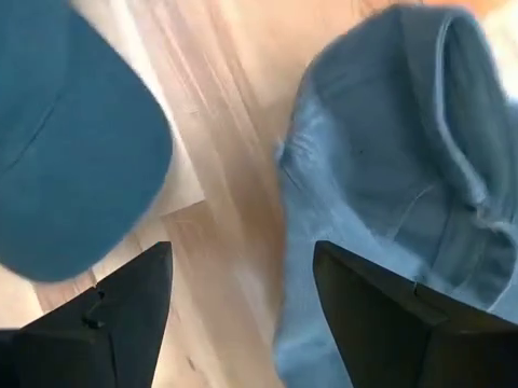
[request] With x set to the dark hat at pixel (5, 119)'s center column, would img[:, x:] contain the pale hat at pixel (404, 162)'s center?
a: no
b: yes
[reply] b
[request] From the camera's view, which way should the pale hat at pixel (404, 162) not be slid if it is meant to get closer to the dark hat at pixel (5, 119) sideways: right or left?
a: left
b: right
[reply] b
